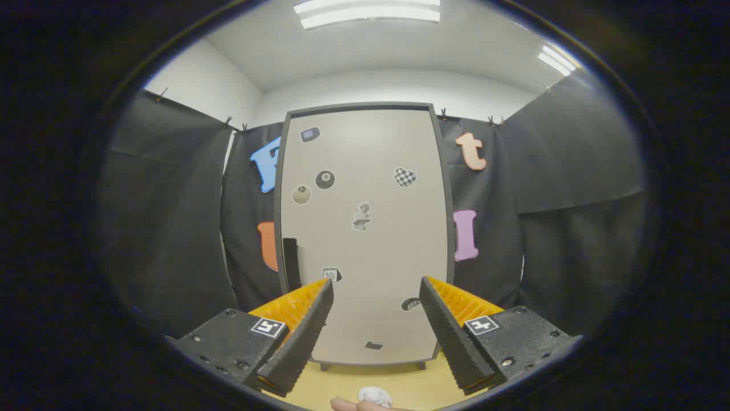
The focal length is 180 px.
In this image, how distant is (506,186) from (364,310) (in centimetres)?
108.1

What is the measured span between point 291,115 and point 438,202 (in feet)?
1.578

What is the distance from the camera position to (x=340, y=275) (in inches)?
14.73

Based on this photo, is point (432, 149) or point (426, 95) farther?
point (426, 95)

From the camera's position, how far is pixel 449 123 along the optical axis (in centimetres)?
102.0

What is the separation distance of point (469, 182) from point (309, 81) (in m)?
1.905

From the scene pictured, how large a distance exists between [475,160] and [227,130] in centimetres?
161.0

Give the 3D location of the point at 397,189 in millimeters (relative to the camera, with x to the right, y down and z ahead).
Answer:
(59, -45, 393)

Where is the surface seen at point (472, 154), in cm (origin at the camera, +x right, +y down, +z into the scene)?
(63.3, -37.6, 96.8)

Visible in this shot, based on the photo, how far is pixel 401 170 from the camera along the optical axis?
1.308 ft

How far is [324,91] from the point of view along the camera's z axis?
137.3 cm

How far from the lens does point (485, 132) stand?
0.953 m

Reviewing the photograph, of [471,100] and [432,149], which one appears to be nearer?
[432,149]

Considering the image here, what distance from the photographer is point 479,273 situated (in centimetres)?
92.3

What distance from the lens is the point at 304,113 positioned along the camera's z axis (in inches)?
16.90

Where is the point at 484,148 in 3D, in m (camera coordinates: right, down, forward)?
(0.738, -0.443, 0.958)

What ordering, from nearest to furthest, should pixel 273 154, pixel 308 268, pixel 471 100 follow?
pixel 308 268 < pixel 273 154 < pixel 471 100

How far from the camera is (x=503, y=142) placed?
0.860m

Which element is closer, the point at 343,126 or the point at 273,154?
the point at 343,126

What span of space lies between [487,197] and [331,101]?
151.2 cm

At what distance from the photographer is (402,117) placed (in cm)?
42.0

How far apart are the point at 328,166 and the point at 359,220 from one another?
0.528ft

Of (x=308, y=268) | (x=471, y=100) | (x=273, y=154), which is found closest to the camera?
(x=308, y=268)
